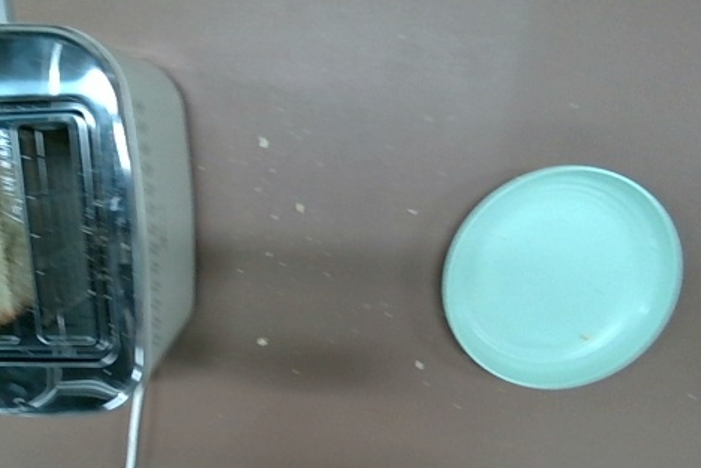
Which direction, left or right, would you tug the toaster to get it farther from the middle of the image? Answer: left
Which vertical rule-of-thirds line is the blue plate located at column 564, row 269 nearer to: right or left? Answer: right
